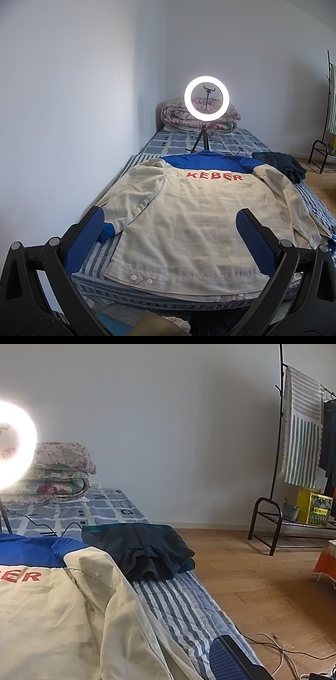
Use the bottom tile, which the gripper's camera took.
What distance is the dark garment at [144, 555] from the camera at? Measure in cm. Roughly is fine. 72 cm
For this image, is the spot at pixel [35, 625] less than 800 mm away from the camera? yep
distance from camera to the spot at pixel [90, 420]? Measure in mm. 1691 mm
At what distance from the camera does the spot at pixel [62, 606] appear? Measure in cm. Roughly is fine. 48 cm
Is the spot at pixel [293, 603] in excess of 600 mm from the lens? yep
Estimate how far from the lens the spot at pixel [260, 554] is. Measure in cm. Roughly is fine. 172 cm
